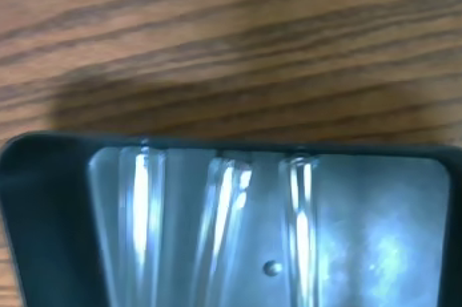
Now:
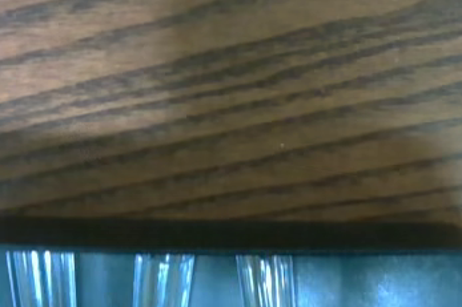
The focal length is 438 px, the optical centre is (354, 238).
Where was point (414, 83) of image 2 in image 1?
[407, 50]
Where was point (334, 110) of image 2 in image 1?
[352, 68]
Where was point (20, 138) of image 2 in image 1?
[131, 84]
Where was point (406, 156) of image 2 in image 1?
[401, 102]
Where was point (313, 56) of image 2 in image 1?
[338, 30]
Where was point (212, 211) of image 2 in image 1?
[262, 140]
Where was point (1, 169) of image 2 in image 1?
[116, 106]
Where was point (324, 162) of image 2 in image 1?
[343, 106]
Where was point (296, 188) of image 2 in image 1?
[323, 124]
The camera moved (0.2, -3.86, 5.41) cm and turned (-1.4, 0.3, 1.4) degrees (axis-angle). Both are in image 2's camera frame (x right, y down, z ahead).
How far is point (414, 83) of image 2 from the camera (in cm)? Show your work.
Same point in image 1: (407, 50)
Lens distortion: small
With the camera's turn undone = (407, 50) rotated by (1.4, -0.3, -1.4) degrees = (400, 36)
Parallax in y = 36 - 83 = -47 px
Pixels from centre = 36 - 238 = -202 px
Depth = (focal length * move down - pixels from centre * move ahead) / parallax = (438 * (-3.86) - (-202) * 5.41) / (-47) = (-1690.68 - (-1092.82)) / (-47) = -597.86 / (-47) = 12.7 cm
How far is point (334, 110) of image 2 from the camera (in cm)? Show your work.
Same point in image 1: (352, 68)
Lens distortion: small
With the camera's turn undone = (352, 68) rotated by (1.4, -0.3, -1.4) degrees = (345, 56)
Parallax in y = 56 - 110 = -54 px
Pixels from centre = 56 - 238 = -182 px
Depth = (focal length * move down - pixels from centre * move ahead) / parallax = (438 * (-3.86) - (-182) * 5.41) / (-54) = (-1690.68 - (-984.62)) / (-54) = -706.06 / (-54) = 13.1 cm
